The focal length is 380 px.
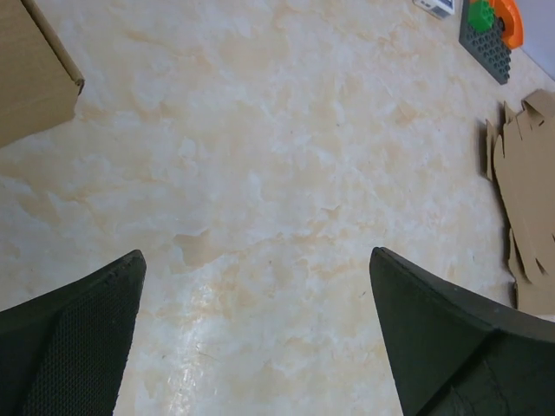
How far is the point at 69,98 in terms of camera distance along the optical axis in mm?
214

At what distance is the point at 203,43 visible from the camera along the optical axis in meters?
0.311

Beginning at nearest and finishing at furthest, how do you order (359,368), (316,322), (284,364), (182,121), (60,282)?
(60,282) → (182,121) → (284,364) → (316,322) → (359,368)

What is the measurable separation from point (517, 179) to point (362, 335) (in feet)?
1.332

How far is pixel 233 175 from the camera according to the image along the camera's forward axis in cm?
31.5

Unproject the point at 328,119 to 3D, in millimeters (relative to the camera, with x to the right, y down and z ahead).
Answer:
(51, -91, 387)

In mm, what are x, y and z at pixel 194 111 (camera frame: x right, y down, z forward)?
(-67, -78, 300)

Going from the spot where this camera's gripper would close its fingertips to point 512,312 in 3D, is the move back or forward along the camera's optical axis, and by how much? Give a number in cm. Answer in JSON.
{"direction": "back", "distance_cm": 5.9}

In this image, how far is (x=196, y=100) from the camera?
0.991 feet

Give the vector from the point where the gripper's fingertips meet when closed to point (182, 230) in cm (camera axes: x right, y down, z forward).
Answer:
(-6.6, -0.2, 13.6)

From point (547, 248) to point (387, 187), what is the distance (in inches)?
16.07

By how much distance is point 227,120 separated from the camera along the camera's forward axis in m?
0.317

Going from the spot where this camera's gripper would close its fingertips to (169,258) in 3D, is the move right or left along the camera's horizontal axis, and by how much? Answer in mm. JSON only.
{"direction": "left", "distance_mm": 74}

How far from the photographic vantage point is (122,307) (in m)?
0.117

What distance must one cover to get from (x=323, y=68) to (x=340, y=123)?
59mm

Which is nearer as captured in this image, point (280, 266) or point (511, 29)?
point (280, 266)

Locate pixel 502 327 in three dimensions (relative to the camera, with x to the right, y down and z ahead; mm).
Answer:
(44, 23, 75)

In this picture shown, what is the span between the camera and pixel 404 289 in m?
0.117

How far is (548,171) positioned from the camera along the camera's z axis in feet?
2.242

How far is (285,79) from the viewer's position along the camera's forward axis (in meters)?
0.359

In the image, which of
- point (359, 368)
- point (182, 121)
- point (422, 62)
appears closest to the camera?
point (182, 121)

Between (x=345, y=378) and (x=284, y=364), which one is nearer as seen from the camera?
(x=284, y=364)

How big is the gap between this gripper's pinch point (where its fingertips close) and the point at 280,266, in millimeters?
188

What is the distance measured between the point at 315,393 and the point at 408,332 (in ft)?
0.874

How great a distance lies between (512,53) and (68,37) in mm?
702

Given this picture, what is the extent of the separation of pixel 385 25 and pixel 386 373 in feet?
1.320

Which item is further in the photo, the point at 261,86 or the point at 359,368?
the point at 359,368
